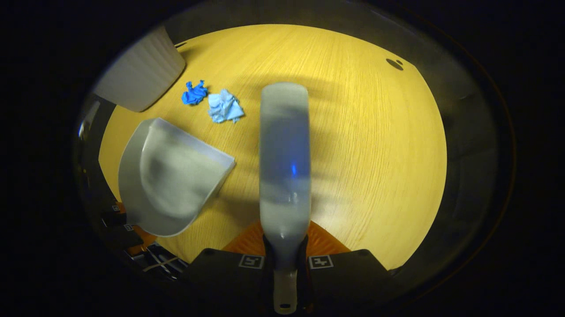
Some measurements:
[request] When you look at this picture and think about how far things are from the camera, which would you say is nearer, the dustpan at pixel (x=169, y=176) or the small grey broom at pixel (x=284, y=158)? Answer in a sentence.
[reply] Of the dustpan at pixel (x=169, y=176) and the small grey broom at pixel (x=284, y=158), the shallower in depth is the small grey broom.
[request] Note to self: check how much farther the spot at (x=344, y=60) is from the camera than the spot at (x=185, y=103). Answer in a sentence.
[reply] The spot at (x=344, y=60) is farther from the camera than the spot at (x=185, y=103) by 3.6 cm.
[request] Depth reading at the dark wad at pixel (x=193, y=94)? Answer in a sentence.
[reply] Seen from the camera, the dark wad at pixel (x=193, y=94) lies at a depth of 17.0 cm.
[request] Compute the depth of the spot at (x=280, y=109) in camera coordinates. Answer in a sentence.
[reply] Looking through the camera, the spot at (x=280, y=109) is about 8.7 cm away.
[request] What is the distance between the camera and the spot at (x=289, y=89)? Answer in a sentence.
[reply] The camera is separated from the spot at (x=289, y=89) by 9.2 cm.
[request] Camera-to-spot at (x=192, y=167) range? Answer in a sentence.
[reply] The spot at (x=192, y=167) has a depth from the camera of 17.7 cm.
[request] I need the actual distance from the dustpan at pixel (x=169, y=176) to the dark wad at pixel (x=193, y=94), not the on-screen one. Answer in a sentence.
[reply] The Euclidean distance from the dustpan at pixel (x=169, y=176) to the dark wad at pixel (x=193, y=94) measures 15.6 cm.
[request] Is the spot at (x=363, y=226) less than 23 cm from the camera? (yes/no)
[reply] yes
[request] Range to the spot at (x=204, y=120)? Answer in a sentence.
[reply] Measured from the camera, the spot at (x=204, y=120) is 18.3 cm away.
